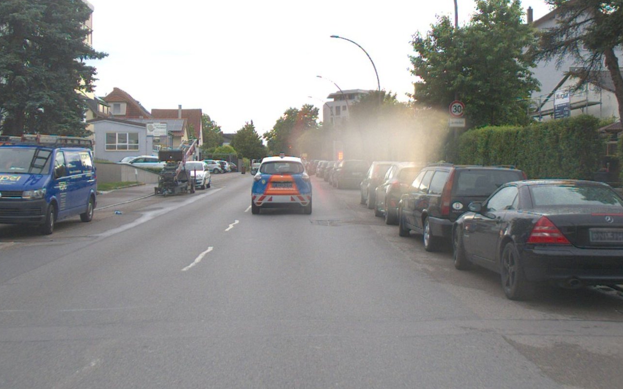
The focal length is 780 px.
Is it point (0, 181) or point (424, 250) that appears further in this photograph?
point (0, 181)

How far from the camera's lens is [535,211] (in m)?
8.32

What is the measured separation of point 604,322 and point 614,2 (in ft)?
33.5

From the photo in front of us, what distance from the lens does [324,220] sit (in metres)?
18.9

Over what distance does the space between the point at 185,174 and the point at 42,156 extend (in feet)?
66.1

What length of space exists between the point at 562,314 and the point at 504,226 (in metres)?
1.27

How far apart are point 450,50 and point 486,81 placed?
1715 mm

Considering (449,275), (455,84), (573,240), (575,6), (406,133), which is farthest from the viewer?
(406,133)

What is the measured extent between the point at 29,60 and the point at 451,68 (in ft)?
49.9

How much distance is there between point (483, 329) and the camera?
22.8 feet

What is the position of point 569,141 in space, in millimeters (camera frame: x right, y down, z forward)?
(5398, -1053, 16414)

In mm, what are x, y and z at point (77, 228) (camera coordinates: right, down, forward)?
(-5455, 748, 18267)

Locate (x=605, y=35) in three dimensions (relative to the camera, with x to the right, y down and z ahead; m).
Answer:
(6.37, -3.28, 16.95)

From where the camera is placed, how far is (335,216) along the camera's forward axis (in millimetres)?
19991

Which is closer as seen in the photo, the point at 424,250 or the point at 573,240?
the point at 573,240

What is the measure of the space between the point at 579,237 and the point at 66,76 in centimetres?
2476

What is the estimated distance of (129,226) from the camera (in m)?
18.5

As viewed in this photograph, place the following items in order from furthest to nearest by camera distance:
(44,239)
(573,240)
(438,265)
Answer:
(44,239) > (438,265) > (573,240)

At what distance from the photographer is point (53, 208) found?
689 inches

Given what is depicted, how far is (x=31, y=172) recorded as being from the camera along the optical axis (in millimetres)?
17212

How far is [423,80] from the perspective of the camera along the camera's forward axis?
3015 cm

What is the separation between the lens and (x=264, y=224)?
58.1 feet
